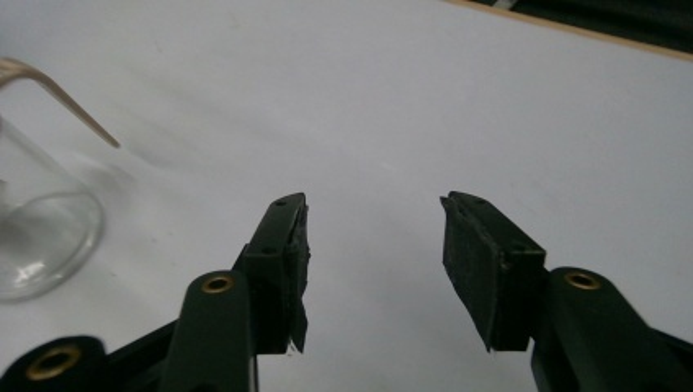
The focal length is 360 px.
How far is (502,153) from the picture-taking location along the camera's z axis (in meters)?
0.23

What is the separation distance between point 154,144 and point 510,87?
26.3 centimetres

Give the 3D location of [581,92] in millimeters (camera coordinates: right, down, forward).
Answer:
(170, -75, 255)

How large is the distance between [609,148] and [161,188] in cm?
29.1

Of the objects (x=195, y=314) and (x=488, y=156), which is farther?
(x=488, y=156)

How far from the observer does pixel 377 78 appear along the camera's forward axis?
27.6cm

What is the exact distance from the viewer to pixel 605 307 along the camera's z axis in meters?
0.06

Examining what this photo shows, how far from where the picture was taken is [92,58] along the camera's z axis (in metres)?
0.32

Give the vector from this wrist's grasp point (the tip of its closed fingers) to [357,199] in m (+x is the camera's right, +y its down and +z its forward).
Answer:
(-0.002, -0.004, 0.104)

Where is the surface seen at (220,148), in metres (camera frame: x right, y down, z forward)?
(-0.088, -0.033, 0.248)

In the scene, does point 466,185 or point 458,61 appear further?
point 458,61

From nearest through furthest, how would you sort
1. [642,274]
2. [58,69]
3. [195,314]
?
1. [195,314]
2. [642,274]
3. [58,69]

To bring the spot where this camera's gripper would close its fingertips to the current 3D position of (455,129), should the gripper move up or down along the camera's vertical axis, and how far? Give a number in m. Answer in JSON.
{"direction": "up", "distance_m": 0.051}

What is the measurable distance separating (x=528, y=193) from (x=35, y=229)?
30.4cm

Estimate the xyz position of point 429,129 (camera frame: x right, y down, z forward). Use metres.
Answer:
(0.057, -0.045, 0.244)

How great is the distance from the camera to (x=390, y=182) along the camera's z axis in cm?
22.2

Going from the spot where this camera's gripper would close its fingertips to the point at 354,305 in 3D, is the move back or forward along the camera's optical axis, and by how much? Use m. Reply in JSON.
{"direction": "forward", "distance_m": 0.068}

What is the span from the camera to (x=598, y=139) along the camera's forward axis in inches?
9.06

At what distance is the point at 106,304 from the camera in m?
0.19

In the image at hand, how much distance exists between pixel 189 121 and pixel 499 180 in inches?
8.70

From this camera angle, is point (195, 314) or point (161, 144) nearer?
point (195, 314)

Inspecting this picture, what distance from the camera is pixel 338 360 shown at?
0.17 metres

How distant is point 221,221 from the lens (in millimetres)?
215

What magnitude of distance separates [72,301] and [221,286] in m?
0.18

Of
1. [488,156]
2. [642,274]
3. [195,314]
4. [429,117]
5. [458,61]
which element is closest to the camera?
[195,314]

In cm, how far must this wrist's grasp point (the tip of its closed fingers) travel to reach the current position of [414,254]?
9.1

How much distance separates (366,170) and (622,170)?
0.16 meters
